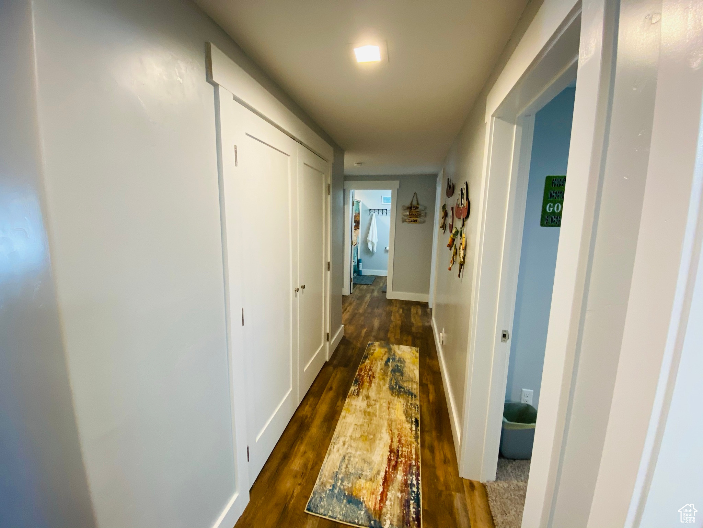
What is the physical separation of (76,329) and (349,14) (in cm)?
125

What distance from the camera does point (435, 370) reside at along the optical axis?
270 centimetres

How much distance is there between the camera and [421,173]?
4500 millimetres

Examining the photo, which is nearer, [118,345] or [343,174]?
[118,345]

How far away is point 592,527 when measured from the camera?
1.57 feet

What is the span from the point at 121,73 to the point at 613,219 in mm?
1184

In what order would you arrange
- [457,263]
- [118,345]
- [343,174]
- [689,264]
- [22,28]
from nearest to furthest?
[689,264] < [22,28] < [118,345] < [457,263] < [343,174]

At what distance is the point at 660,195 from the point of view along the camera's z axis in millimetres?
374

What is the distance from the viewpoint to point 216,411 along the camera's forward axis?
1138 millimetres

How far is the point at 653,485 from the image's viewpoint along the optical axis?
0.38m

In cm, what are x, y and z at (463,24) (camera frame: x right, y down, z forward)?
(41, -87, 96)

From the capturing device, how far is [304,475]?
1.54 metres

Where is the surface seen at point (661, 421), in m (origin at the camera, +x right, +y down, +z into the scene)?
(0.43, 0.22, 0.37)

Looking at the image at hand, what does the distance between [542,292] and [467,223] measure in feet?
2.00

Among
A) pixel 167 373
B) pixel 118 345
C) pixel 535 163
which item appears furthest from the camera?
pixel 535 163

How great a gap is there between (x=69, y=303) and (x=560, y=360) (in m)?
1.13

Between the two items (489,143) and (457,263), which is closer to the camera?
(489,143)

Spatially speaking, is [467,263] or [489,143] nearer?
[489,143]

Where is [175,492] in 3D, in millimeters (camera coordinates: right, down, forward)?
(-623, 811, 936)

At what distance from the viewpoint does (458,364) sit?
1853 mm

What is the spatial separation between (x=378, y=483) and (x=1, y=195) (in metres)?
1.90

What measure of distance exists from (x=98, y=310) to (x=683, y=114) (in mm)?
1169

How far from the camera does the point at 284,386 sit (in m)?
1.85
